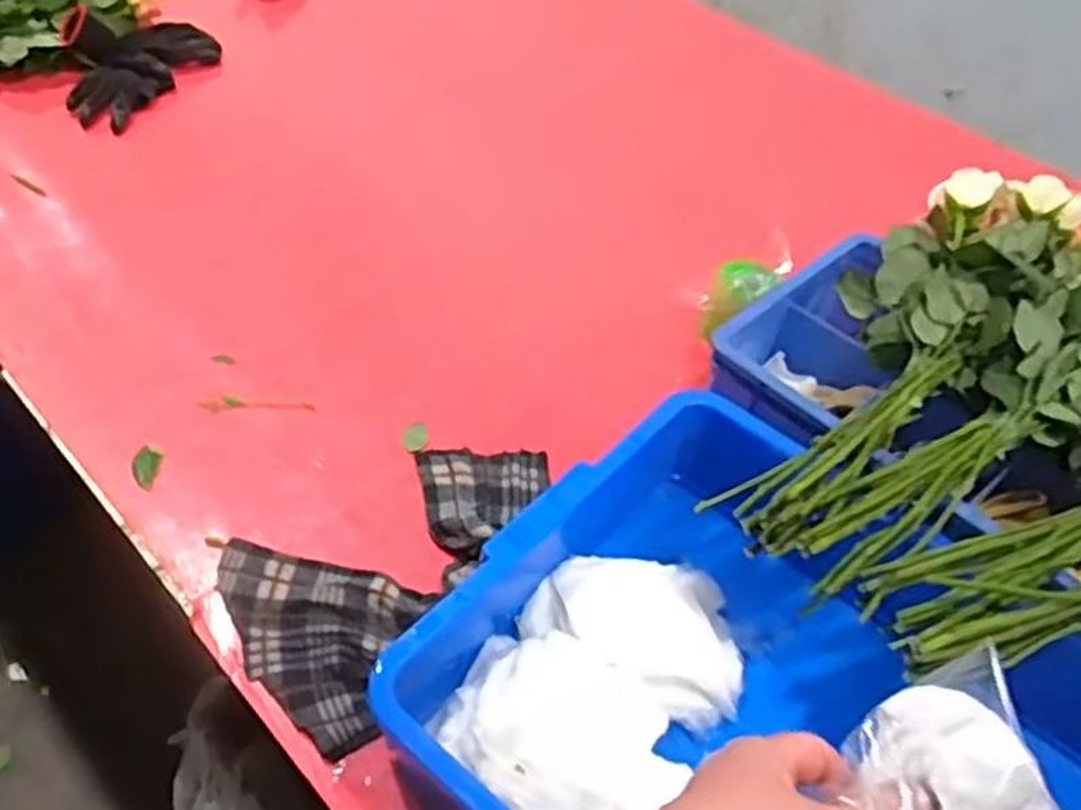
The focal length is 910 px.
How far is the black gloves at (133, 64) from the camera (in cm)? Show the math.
Edges: (65, 51), (222, 51)
Real size: about 21.6 cm
Apparent size = 222 - 65 = 157 px
Depth = focal length * real size / apparent size = 910 * 21.6 / 157 = 125.2 cm
